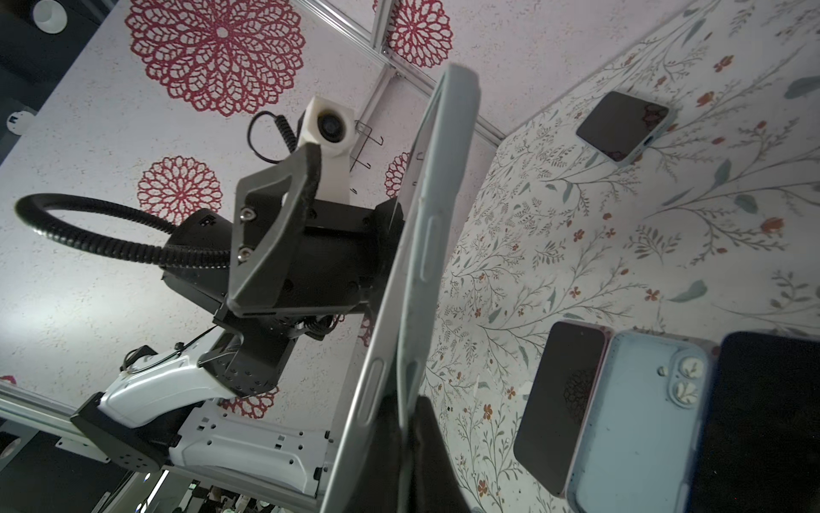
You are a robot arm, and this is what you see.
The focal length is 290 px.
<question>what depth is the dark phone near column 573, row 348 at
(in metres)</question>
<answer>Around 0.298m</answer>
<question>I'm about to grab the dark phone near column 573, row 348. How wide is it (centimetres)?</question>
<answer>Around 6.1cm</answer>
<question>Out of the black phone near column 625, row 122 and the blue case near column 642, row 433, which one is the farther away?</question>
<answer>The black phone</answer>
